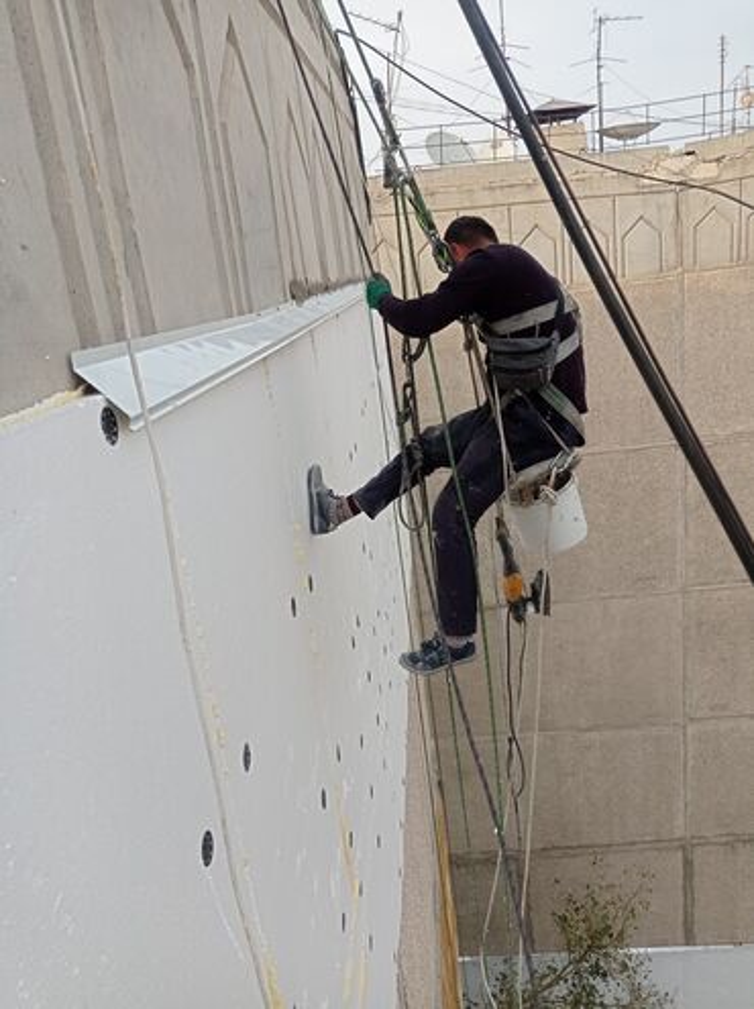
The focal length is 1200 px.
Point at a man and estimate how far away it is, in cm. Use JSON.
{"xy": [473, 433], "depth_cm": 435.0}
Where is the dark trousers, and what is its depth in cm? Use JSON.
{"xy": [473, 490], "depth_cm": 427.7}
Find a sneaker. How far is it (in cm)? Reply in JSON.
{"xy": [437, 657], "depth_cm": 454.6}
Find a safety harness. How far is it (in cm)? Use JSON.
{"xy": [532, 353], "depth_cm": 410.8}
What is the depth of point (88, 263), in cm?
242.4
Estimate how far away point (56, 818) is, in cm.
210.7
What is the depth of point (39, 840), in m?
2.081
